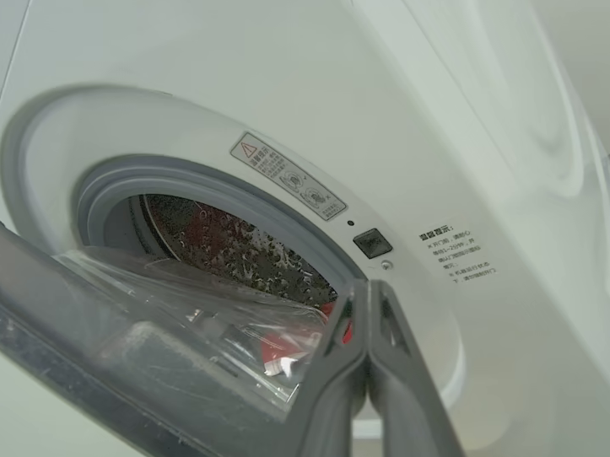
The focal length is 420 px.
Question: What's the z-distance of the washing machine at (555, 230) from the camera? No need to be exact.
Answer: 10 inches

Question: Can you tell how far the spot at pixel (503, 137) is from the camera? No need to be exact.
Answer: 10 inches

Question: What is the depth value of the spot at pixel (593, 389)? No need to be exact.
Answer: 10 inches

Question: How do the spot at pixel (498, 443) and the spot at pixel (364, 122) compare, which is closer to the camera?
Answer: the spot at pixel (364, 122)

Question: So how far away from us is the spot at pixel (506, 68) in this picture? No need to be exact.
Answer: 11 inches

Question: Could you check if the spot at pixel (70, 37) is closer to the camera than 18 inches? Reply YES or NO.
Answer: YES

